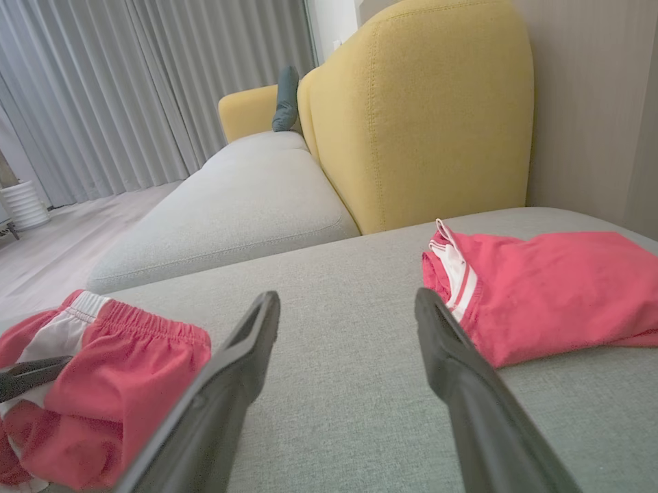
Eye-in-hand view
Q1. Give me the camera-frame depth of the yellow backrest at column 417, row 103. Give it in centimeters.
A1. Estimated at 53.3 centimeters.

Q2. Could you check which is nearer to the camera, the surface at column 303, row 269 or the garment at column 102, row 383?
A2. The garment at column 102, row 383 sits closer.

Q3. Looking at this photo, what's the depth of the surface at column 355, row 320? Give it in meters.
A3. Roughly 0.291 meters.

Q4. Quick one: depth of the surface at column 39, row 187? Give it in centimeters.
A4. Depth: 356.3 centimeters.

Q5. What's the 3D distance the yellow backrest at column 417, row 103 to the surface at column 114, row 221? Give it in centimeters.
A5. 267.7 centimeters

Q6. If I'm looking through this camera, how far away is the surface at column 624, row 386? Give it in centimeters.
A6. Close to 19.1 centimeters.

